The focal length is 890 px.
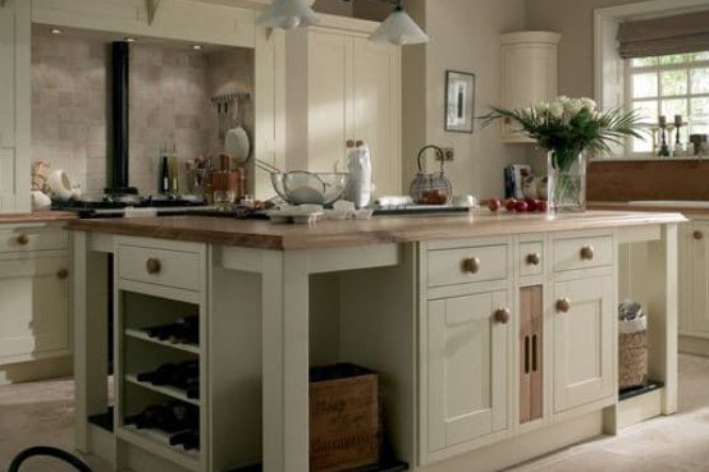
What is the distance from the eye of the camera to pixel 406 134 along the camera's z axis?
21.9 ft

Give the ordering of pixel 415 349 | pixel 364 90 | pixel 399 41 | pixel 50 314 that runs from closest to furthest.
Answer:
pixel 415 349
pixel 399 41
pixel 50 314
pixel 364 90

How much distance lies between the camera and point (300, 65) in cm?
572

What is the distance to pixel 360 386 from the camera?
2.66m

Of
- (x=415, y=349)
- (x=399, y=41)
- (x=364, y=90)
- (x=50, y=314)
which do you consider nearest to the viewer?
(x=415, y=349)

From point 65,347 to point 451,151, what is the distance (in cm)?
320

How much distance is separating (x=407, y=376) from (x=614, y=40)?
4.77 meters

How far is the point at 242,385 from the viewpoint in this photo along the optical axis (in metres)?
2.74

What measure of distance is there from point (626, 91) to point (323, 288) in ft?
14.8

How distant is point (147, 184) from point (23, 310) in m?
1.29

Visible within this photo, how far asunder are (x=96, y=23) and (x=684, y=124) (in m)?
4.03

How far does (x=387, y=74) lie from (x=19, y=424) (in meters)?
3.70

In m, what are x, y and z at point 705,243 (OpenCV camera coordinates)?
(2.04, 0.04, 5.11)

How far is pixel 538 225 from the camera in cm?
306

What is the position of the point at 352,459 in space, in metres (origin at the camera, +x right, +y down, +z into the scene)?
(-0.01, 0.67, 2.67)

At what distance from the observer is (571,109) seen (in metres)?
3.74

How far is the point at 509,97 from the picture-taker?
6929 mm

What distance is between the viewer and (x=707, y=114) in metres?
6.31

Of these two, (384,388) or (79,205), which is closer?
(384,388)

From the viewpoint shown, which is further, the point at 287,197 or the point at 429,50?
the point at 429,50

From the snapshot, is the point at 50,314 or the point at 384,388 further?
the point at 50,314

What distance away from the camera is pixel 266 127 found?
552cm

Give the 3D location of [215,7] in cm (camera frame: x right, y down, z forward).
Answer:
(-81, -134, 526)
